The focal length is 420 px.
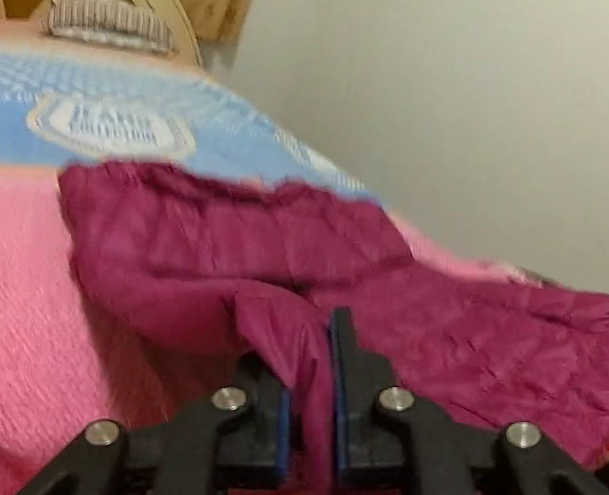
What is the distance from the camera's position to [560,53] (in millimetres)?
1153

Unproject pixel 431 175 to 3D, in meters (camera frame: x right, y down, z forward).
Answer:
(0.524, -0.290, 1.638)

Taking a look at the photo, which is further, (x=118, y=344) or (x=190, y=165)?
(x=190, y=165)

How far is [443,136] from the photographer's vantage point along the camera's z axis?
1575 millimetres

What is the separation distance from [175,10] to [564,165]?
1.80m

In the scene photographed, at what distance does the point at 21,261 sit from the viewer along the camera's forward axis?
0.32 meters

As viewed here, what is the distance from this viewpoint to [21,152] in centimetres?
48.4

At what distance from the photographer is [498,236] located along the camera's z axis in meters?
1.43

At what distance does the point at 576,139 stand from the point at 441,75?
24.97 inches

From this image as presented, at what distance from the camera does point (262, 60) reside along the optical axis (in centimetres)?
214.0

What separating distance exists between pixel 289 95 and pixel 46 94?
1759 millimetres

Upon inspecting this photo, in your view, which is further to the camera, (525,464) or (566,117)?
(566,117)

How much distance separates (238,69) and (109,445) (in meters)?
2.29

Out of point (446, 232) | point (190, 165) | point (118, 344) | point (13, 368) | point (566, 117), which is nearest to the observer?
point (13, 368)

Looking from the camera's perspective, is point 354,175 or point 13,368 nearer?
point 13,368

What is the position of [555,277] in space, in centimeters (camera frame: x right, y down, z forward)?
(87.6, 12.2, 126.4)

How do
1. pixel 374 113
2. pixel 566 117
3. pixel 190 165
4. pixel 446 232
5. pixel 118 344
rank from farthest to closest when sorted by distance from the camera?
pixel 374 113, pixel 446 232, pixel 566 117, pixel 190 165, pixel 118 344

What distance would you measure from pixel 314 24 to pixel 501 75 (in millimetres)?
1198

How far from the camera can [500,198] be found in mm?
1410

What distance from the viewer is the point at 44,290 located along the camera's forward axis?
30.7cm

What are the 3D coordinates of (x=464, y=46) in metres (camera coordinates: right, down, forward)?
(0.649, -0.802, 1.446)

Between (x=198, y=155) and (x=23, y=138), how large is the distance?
1.045 feet

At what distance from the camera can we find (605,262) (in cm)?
111.6
